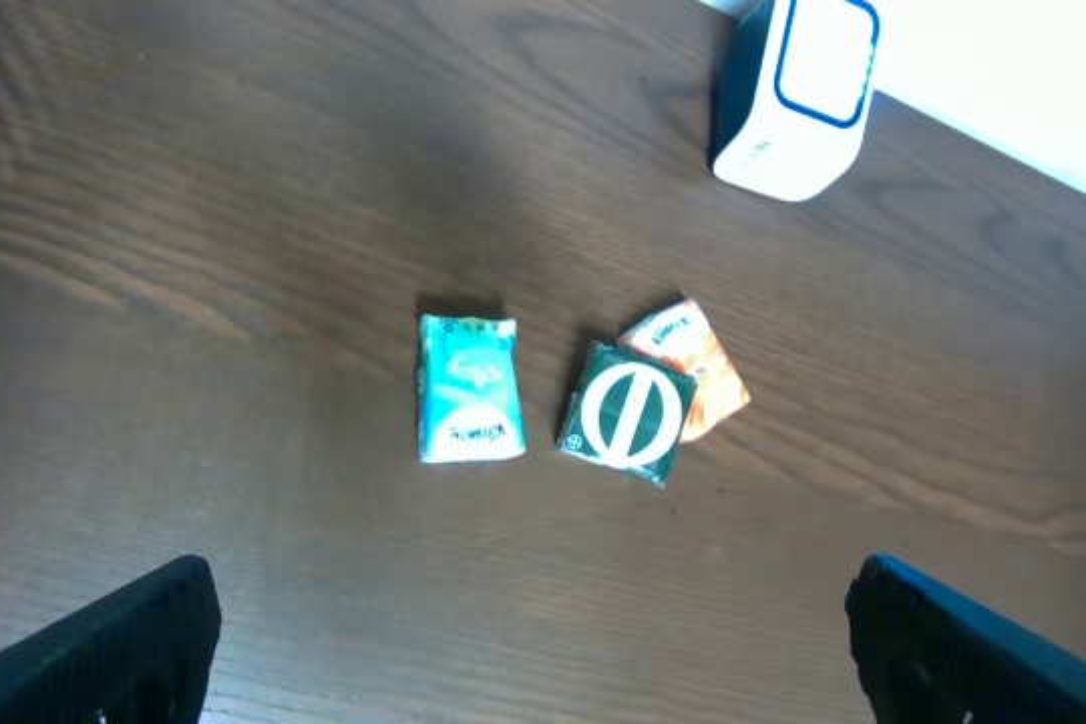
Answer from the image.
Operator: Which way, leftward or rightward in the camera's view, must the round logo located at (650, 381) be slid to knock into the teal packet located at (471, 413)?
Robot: leftward
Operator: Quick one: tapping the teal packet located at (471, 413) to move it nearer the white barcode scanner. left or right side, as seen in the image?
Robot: left
